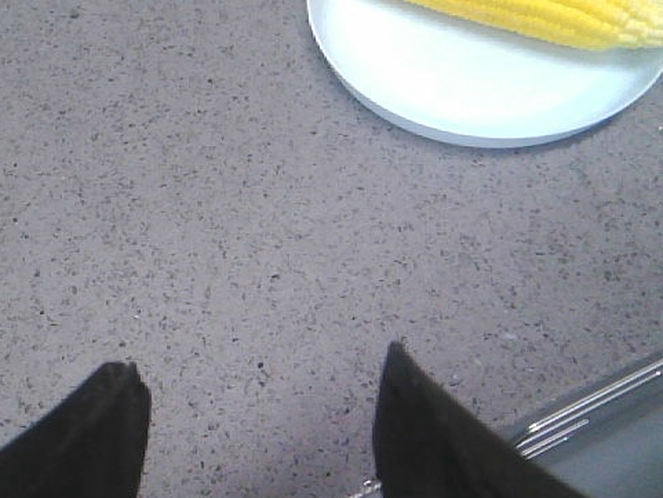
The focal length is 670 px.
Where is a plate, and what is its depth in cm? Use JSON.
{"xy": [455, 80], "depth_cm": 34.1}
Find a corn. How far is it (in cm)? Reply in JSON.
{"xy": [589, 3], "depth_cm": 31.1}
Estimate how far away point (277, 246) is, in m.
0.306
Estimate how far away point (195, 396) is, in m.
0.276
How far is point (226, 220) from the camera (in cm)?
31.5
